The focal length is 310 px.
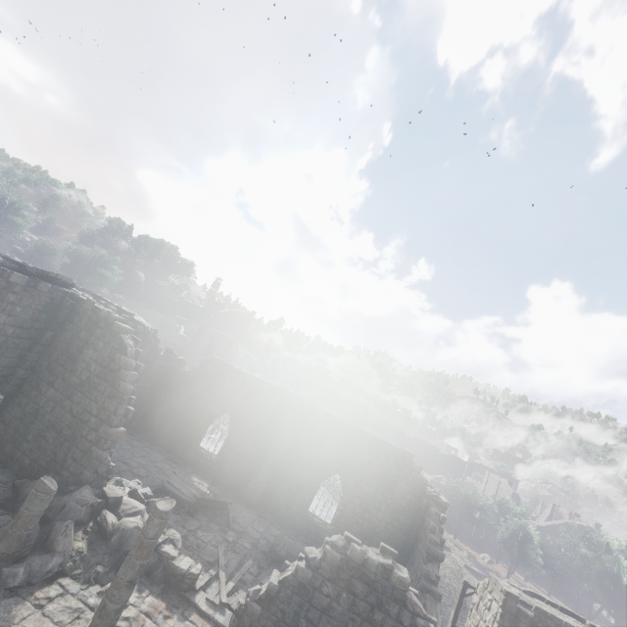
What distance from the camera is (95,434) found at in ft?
39.6

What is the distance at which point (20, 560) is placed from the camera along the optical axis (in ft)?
28.8

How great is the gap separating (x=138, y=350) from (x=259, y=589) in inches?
386

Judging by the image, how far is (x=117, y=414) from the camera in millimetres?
12250

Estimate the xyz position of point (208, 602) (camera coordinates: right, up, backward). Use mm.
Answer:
(-3462, -9484, -10305)

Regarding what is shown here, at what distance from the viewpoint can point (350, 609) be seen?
9.45 m

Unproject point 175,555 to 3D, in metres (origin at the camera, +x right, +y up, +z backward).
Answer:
(-4.73, -8.34, -10.78)

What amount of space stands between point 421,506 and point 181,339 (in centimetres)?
5788

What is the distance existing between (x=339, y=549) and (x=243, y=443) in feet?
39.2

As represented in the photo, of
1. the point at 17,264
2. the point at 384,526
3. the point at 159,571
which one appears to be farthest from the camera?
the point at 384,526

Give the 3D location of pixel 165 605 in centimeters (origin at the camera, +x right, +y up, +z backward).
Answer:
(-452, -891, -955)

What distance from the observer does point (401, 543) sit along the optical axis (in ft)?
58.5

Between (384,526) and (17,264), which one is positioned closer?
(17,264)

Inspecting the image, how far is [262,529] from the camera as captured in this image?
16797 mm

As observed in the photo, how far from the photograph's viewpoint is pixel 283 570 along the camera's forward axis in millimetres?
10328

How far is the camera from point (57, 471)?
11859 mm

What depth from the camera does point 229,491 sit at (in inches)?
764

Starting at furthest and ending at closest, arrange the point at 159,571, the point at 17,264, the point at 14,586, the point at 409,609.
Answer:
the point at 17,264, the point at 159,571, the point at 409,609, the point at 14,586

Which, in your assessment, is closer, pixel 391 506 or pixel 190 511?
pixel 190 511

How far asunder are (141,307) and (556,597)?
98.9 meters

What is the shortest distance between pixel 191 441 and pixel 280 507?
7.25 m

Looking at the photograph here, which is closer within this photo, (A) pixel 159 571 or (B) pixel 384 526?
(A) pixel 159 571

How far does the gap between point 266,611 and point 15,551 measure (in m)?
7.32
